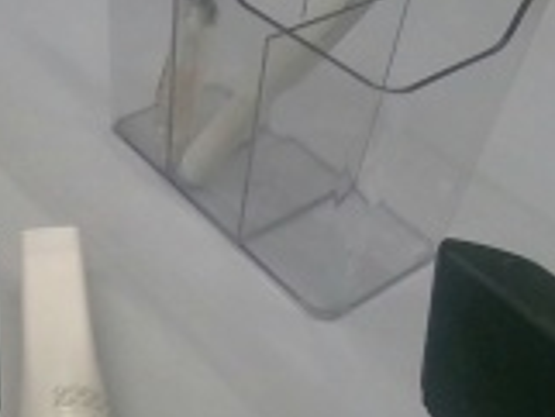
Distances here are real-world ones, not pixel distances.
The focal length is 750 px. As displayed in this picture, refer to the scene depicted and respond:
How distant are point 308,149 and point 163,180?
8.9 cm

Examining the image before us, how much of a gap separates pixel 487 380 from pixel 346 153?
116mm

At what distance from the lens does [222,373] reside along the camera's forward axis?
0.222 metres

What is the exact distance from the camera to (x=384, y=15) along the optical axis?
0.241 m

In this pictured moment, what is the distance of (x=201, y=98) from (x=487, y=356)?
166 mm

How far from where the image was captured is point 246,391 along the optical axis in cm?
21.9

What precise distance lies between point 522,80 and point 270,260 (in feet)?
0.594

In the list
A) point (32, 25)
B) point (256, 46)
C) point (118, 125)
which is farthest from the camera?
point (32, 25)

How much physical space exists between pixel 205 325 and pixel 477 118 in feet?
0.326

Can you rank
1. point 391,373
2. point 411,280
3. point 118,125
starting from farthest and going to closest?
point 118,125 → point 411,280 → point 391,373

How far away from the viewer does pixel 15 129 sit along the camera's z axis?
0.963 ft

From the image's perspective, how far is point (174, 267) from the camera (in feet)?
0.827

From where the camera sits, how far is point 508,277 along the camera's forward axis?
0.094 m

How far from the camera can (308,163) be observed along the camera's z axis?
21.4cm

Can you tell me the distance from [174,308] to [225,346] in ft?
0.071

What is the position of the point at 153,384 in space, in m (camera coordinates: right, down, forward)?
(-0.036, 0.051, 0.215)

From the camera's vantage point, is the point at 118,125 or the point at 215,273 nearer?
the point at 215,273

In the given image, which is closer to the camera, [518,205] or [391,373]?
[391,373]

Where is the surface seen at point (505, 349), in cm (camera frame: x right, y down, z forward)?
(2.5, 1.6, 8.9)

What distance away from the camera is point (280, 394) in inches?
8.67

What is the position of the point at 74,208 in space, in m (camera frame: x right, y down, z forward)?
(-0.074, 0.000, 0.265)

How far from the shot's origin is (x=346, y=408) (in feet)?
0.725
